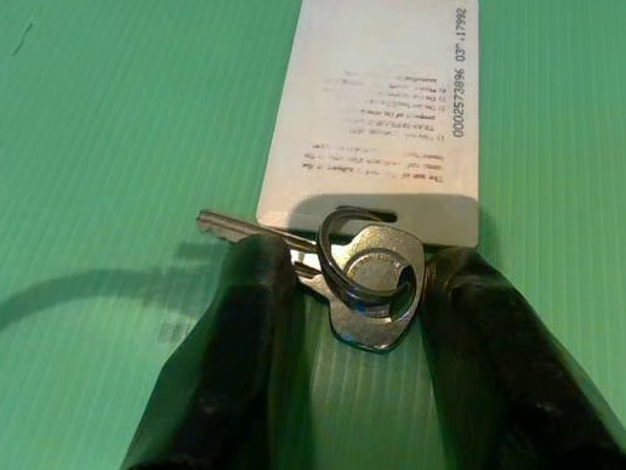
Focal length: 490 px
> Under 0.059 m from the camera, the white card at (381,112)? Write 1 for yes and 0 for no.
0
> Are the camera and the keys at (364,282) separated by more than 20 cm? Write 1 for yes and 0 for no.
0
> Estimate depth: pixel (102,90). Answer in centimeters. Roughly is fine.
14 cm
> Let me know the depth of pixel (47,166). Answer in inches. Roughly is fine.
5 in
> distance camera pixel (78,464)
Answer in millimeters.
97 mm
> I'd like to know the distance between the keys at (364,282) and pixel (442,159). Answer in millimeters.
38 mm
